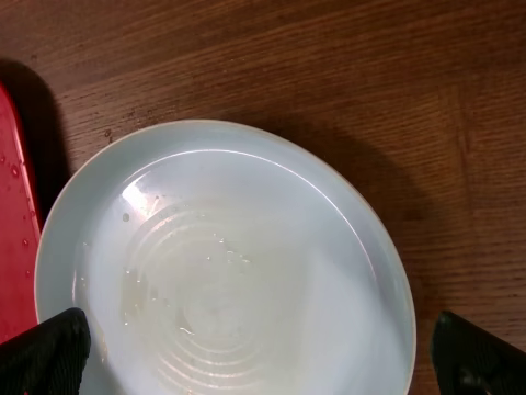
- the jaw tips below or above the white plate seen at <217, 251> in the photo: below
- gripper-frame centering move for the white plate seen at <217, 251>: left: 2cm and down: 3cm
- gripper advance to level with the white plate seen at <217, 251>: 8cm
